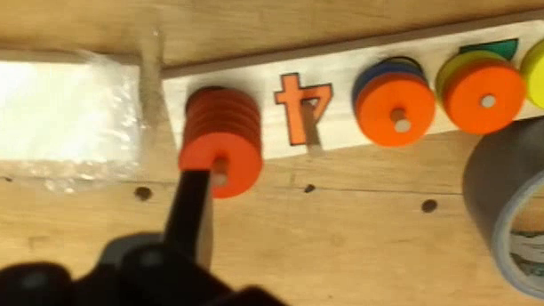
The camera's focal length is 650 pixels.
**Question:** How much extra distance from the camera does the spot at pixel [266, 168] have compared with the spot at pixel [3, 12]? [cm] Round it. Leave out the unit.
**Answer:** 6

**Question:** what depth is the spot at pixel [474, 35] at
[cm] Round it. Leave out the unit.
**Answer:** 31

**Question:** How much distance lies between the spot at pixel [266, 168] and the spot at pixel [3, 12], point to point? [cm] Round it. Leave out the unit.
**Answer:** 15

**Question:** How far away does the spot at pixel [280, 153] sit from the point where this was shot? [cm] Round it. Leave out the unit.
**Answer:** 33

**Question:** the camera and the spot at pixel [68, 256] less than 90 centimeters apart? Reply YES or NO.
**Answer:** YES.

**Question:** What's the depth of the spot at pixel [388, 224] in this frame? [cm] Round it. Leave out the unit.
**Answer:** 38

